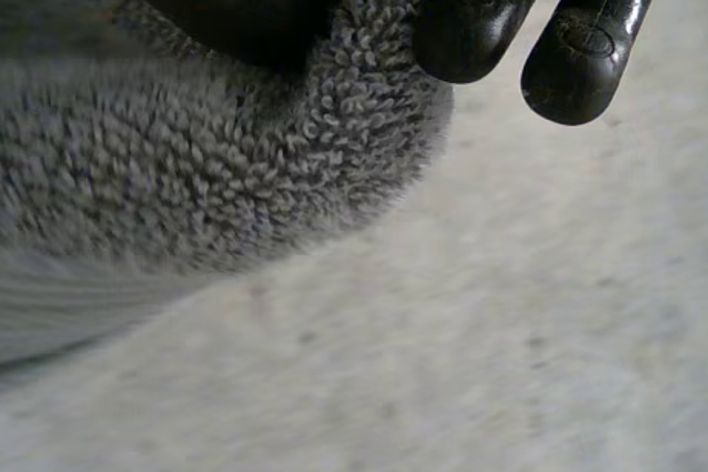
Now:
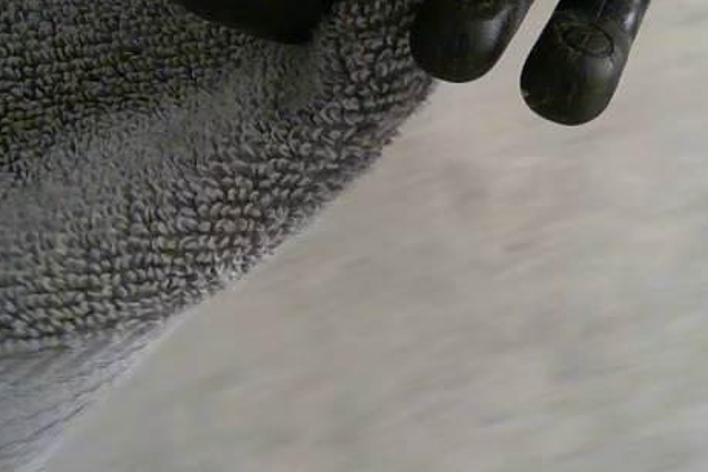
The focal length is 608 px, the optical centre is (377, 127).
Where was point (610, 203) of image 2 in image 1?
[396, 285]
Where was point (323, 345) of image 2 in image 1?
[87, 470]
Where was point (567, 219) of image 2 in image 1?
[355, 304]
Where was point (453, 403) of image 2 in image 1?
out of view
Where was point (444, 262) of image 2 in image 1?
[228, 360]
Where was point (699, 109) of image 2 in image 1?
[475, 190]
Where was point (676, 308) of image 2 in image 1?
[459, 382]
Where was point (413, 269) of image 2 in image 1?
[194, 372]
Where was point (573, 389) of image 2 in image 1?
out of view
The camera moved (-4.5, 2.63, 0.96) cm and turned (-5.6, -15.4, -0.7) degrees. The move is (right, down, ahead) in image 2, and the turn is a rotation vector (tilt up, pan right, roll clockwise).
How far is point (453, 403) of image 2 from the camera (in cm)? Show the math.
In image 1: out of view, so can't triangulate
Estimated depth: about 52.7 cm
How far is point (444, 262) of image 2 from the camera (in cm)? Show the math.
In image 1: (228, 360)
Lens distortion: small
Without the rotation = (228, 360) rotated by (5.6, 15.4, 0.7) degrees = (394, 288)
Shift in x = 394 - 444 = -50 px
Pixels from centre = 394 - 377 = 17 px
Depth = (focal length * move right - pixels from centre * move ahead) / shift = (608 * (-4.5) - 17 * 0.96) / (-50) = (-2736 - 16.32) / (-50) = -2752.32 / (-50) = 55.0 cm
